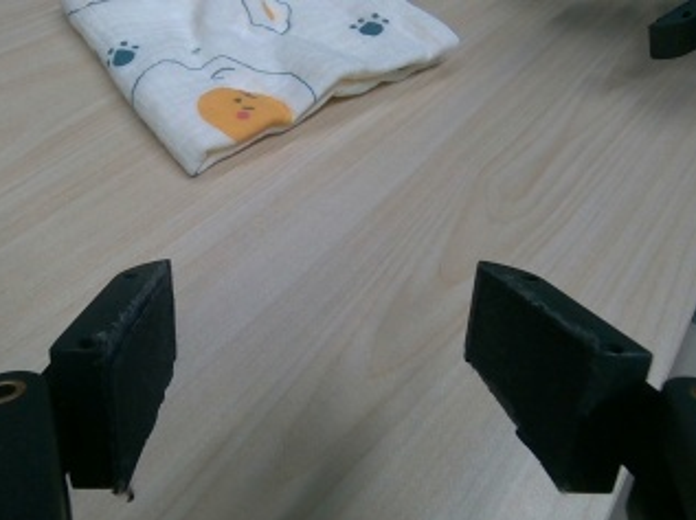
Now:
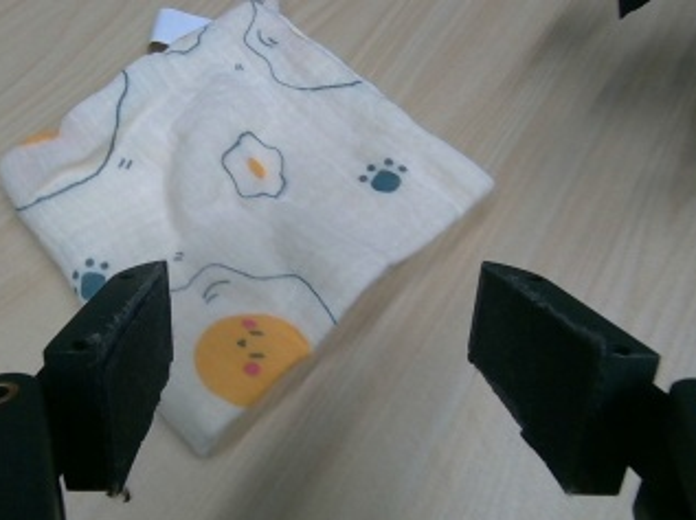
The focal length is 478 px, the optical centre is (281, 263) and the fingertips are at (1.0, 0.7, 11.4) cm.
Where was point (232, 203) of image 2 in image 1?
[246, 29]
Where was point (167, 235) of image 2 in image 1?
[190, 41]
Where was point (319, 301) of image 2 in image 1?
[305, 85]
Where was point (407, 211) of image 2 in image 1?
[385, 46]
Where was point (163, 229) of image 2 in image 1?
[187, 37]
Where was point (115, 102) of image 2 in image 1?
out of view
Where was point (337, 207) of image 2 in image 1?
[329, 41]
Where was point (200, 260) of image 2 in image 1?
[213, 52]
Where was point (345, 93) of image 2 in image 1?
out of view
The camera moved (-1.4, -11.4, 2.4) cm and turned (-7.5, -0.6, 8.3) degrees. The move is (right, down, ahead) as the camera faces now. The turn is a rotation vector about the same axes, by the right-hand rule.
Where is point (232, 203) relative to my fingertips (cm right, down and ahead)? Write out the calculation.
In image 1: (246, 29)
Lens distortion: small
Without the rotation = (246, 29) rotated by (7.5, 0.6, -8.3) degrees = (208, -46)
Parallax in y = -46 - 203 = -249 px
Pixels from centre = -46 - 263 = -309 px
Depth = (focal length * move down - pixels from centre * move ahead) / parallax = (478 * (-11.4) - (-309) * 2.4) / (-249) = (-5449.2 - (-741.6)) / (-249) = -4707.6 / (-249) = 18.9 cm
Right of the camera = (x - centre x) * depth / focal length = (232 - 281) * 18.9 / 478 = -1.9 cm
Down from the camera = (y - centre y) * depth / focal length = (203 - 263) * 18.9 / 478 = -2.4 cm
From the fingertips = (right, down, depth) - fingertips = (-1.9, -2.4, 18.9) - (1.0, 0.7, 11.4) = (-2.9, -3.1, 7.5) cm
Between the fingers? no
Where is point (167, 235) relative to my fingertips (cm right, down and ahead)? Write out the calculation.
In image 1: (190, 41)
Lens distortion: small
Without the rotation = (190, 41) rotated by (7.5, 0.6, -8.3) degrees = (151, -23)
Parallax in y = -23 - 235 = -258 px
Pixels from centre = -23 - 263 = -286 px
Depth = (focal length * move down - pixels from centre * move ahead) / parallax = (478 * (-11.4) - (-286) * 2.4) / (-258) = (-5449.2 - (-686.4)) / (-258) = -4762.8 / (-258) = 18.5 cm
Right of the camera = (x - centre x) * depth / focal length = (167 - 281) * 18.5 / 478 = -4.4 cm
Down from the camera = (y - centre y) * depth / focal length = (235 - 263) * 18.5 / 478 = -1.1 cm
From the fingertips = (right, down, depth) - fingertips = (-4.4, -1.1, 18.5) - (1.0, 0.7, 11.4) = (-5.4, -1.8, 7.1) cm
Between the fingers? no
